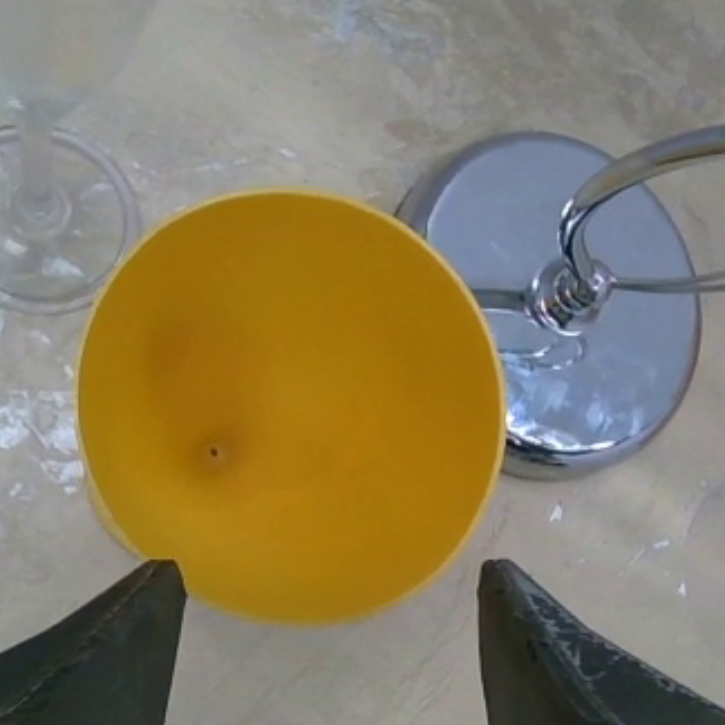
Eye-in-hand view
Give the depth of the bowl @ (292, 383) relative to the camera. Use centimetres. A rough figure will do.
It's 20 cm away.

distance left right from fingers to the bowl @ (292, 383) (centimetres)? A rough figure will do.
Estimate: 1 cm left.

